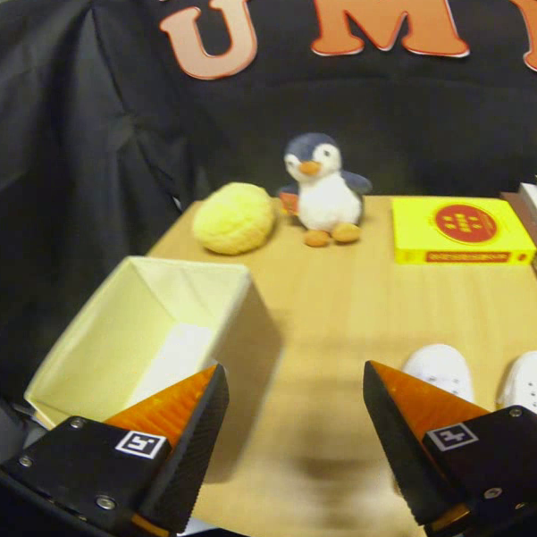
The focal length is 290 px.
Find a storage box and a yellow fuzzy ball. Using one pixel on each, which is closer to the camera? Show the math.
Storage box: pixel (174, 316), depth ≈ 40.2 cm
Yellow fuzzy ball: pixel (233, 221), depth ≈ 50.6 cm
Depths: 40.2 < 50.6
Closer: storage box
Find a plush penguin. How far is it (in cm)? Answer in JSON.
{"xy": [329, 205], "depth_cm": 49.8}
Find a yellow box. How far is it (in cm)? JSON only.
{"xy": [452, 230], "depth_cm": 44.3}
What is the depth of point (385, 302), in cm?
40.4
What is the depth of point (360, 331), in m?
0.373
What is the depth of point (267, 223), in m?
0.542
